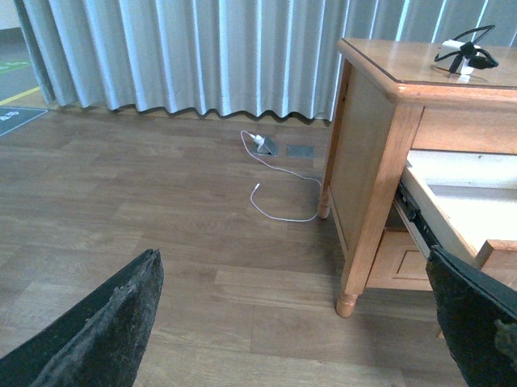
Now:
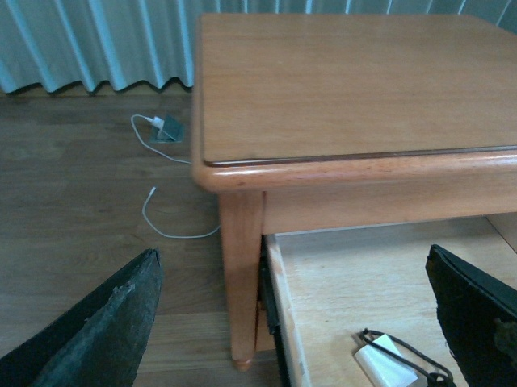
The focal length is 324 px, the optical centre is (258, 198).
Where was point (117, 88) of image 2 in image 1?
[223, 114]
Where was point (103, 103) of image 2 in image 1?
[211, 125]
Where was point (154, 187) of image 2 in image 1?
[258, 183]
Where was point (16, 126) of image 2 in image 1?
[147, 134]
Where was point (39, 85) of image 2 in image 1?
[163, 108]
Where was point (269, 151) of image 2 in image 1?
[432, 82]
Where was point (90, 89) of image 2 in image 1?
[202, 113]
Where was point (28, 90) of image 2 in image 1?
[154, 111]
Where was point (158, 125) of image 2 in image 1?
[259, 141]
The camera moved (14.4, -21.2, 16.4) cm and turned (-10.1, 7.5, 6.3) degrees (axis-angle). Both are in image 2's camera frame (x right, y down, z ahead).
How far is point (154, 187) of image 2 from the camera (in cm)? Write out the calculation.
Same point in image 1: (258, 183)
Lens distortion: small
With the camera's turn undone = (258, 183) rotated by (10.1, -7.5, -6.3) degrees = (210, 127)
Disparity in y = 127 - 187 = -60 px
Pixels from centre = 127 - 198 = -71 px
Depth = (focal length * move down - pixels from centre * move ahead) / disparity = (324 * (-21.2) - (-71) * 16.4) / (-60) = (-6868.8 - (-1164.4)) / (-60) = -5704.4 / (-60) = 95.1 cm
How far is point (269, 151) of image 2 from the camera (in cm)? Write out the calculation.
Same point in image 1: (432, 82)
Lens distortion: small
With the camera's turn undone = (432, 82) rotated by (10.1, -7.5, -6.3) degrees = (376, 5)
Disparity in y = 5 - 151 = -146 px
Pixels from centre = 5 - 198 = -193 px
Depth = (focal length * move down - pixels from centre * move ahead) / disparity = (324 * (-21.2) - (-193) * 16.4) / (-146) = (-6868.8 - (-3165.2)) / (-146) = -3703.6 / (-146) = 25.4 cm
